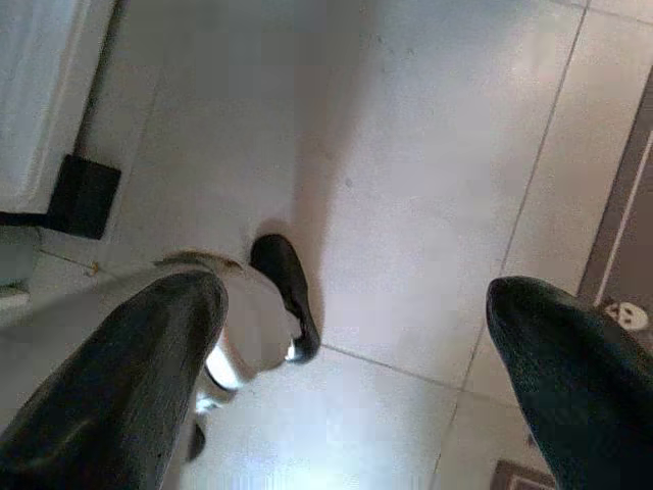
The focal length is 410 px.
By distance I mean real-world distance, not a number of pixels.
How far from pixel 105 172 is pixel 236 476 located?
1.655ft

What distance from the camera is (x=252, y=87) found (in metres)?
0.604

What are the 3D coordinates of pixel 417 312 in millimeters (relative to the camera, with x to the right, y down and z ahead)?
(135, 106, 606)

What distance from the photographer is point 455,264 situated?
59.9 cm

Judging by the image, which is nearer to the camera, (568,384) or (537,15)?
(568,384)

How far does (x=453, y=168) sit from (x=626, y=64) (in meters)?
0.276

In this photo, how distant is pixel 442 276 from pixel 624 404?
55.6 cm

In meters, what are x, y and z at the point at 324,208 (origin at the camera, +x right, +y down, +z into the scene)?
(-0.002, -0.046, 0.607)

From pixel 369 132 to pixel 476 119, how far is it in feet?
0.504

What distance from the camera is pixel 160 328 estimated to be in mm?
72

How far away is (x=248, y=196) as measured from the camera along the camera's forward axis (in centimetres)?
61.5

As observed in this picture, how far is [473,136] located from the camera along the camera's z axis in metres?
0.589

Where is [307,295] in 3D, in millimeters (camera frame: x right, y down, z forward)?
(-28, 82, 617)

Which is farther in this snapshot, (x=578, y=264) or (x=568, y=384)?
(x=578, y=264)

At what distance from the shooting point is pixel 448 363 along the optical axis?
1.989 feet

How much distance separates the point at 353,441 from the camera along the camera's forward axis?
2.044 feet

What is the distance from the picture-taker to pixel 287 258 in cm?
59.9

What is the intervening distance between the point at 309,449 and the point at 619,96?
26.84 inches

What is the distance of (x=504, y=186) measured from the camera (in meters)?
0.591

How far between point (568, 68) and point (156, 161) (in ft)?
2.009

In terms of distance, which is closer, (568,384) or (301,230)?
(568,384)
